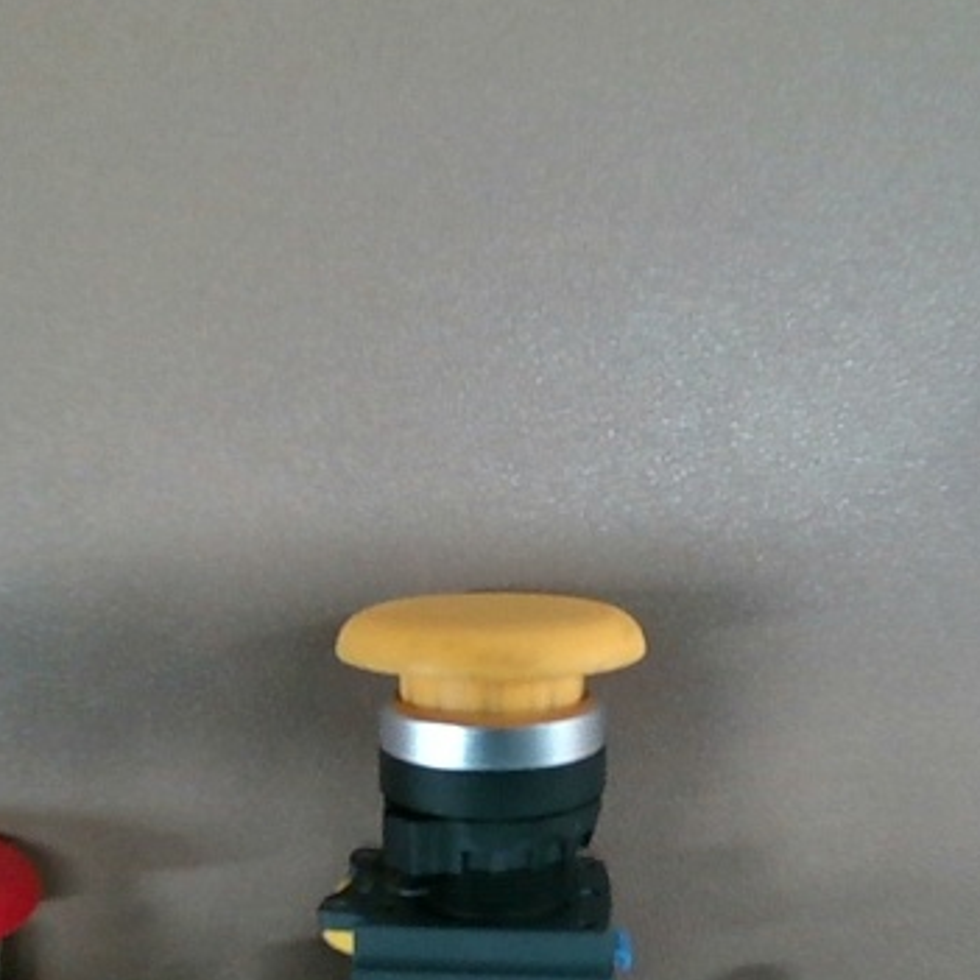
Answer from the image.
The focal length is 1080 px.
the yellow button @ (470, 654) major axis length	0.038 meters
